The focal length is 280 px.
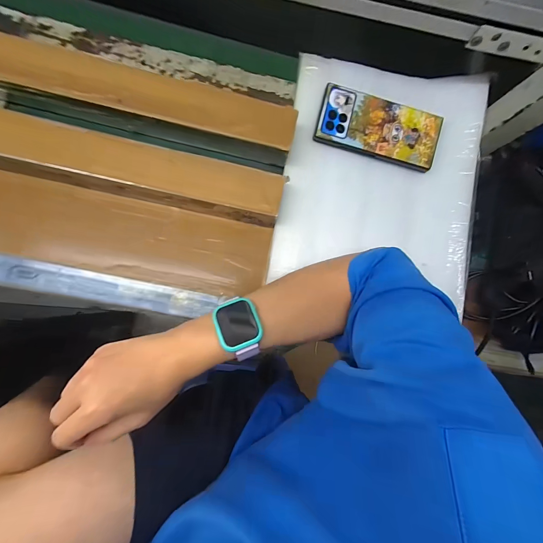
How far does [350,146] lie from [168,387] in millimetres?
353

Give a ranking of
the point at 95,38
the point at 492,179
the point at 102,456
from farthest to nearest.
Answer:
1. the point at 492,179
2. the point at 95,38
3. the point at 102,456

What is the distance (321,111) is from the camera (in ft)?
1.183

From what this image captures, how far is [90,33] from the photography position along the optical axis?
0.356m

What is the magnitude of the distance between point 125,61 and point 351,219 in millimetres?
356

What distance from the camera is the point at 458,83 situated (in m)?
0.366

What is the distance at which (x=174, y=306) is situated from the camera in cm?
34.3

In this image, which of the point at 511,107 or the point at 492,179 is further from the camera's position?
the point at 492,179

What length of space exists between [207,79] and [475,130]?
357mm

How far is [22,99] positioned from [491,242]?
63.2 centimetres

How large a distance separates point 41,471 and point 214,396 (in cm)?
20.5

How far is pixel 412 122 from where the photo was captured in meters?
0.365

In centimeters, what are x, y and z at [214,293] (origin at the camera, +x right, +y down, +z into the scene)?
(-7.1, 2.8, 35.1)

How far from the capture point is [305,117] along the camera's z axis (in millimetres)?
366

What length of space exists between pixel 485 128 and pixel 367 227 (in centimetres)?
19.9

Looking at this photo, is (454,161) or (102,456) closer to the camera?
(102,456)

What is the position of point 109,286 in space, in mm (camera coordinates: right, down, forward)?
(-194, 18, 334)

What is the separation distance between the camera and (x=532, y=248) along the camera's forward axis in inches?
14.53

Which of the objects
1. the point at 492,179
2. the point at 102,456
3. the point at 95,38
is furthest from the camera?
the point at 492,179

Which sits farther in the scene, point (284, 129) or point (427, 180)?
point (427, 180)

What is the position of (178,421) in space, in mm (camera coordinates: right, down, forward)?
(-129, 209, 388)

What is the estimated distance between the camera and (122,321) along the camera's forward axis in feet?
3.398

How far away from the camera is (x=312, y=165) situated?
37.1cm
